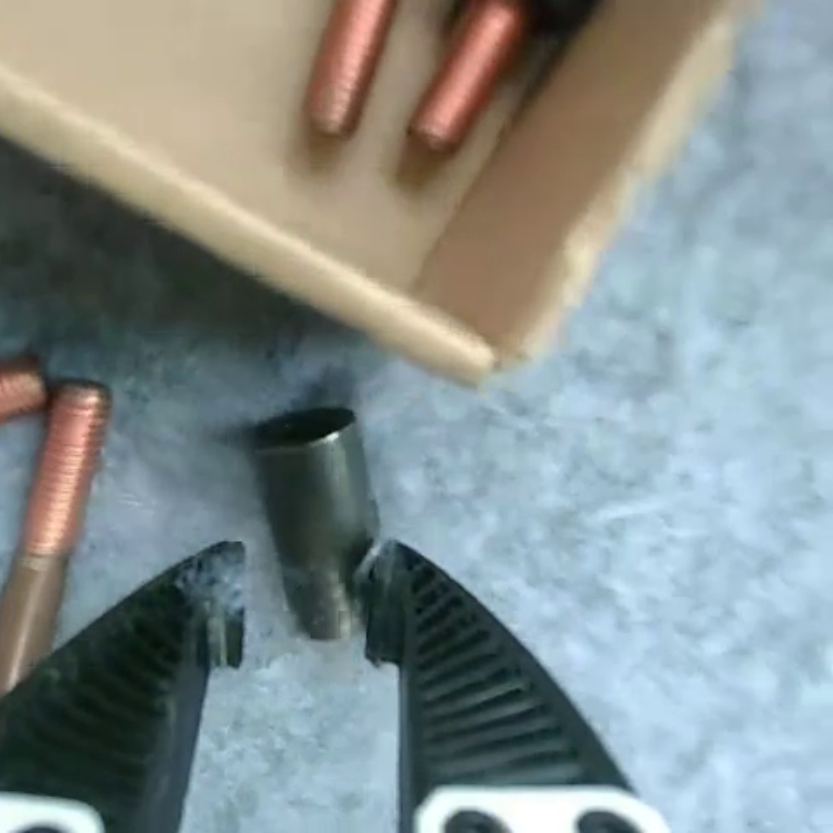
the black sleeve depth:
0.12 m.
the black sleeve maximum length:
0.04 m.
